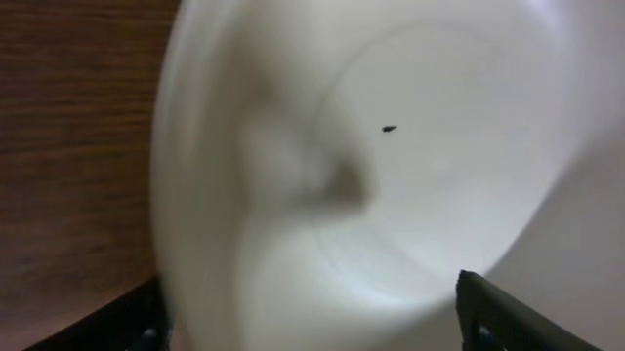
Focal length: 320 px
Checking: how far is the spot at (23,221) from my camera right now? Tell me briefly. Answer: It's roughly 3.5in from the lens.
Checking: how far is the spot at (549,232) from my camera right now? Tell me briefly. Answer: It's roughly 6.1in from the lens.
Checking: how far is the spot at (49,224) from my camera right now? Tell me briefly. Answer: It's roughly 3.6in from the lens.
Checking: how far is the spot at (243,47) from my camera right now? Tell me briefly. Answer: It's roughly 4.1in from the lens.
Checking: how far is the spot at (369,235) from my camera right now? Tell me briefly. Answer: It's roughly 5.0in from the lens.
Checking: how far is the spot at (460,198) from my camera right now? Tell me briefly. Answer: It's roughly 5.6in from the lens.
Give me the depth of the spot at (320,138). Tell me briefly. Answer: I'd estimate 4.6in.
